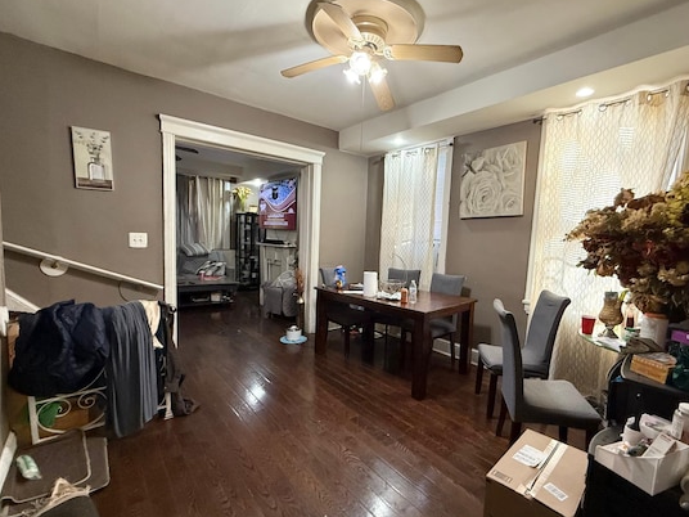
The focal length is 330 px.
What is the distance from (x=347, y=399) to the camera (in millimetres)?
2554

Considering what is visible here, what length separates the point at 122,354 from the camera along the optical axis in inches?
75.1

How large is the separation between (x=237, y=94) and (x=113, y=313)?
2393 millimetres

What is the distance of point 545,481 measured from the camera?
114 centimetres

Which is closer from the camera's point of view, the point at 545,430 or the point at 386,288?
the point at 545,430

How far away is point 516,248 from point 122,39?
11.6 feet

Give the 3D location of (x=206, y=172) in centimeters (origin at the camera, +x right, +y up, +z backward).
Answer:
(-273, 169, -695)

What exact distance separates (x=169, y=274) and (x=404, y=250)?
2.51 m

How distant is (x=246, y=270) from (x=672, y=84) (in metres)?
6.80

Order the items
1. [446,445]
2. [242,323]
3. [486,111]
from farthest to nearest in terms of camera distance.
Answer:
[242,323], [486,111], [446,445]

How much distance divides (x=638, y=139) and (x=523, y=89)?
0.87 meters

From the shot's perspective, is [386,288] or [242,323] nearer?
[386,288]

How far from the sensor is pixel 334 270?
3.89 meters

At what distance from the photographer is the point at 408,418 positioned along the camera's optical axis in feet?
7.45

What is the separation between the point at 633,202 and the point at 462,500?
1.53 metres

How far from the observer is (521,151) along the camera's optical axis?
2.95 metres

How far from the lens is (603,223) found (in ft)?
3.82

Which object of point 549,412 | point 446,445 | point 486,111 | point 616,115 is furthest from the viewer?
point 486,111

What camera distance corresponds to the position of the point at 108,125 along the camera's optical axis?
2934 mm

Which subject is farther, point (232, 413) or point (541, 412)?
point (232, 413)

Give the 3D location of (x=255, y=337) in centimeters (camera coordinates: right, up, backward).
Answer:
(-107, -98, -410)

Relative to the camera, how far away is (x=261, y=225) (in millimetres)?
6290

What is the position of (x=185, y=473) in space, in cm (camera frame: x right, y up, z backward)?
(-83, -114, -177)
